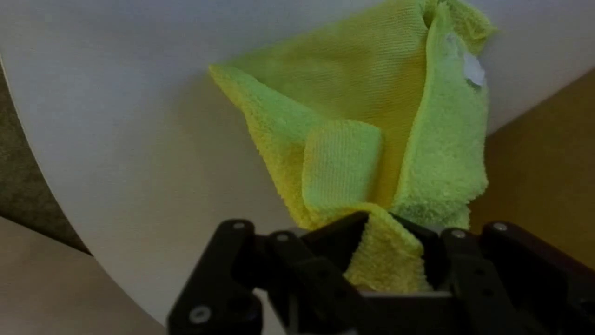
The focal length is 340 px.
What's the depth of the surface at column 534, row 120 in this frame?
27.9 cm
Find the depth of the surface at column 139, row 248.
42.0 cm
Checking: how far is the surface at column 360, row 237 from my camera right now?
14.6 cm
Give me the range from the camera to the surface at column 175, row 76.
26.9 cm
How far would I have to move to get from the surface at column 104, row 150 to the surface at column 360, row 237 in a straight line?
27.4 cm
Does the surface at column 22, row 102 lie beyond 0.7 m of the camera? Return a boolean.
false
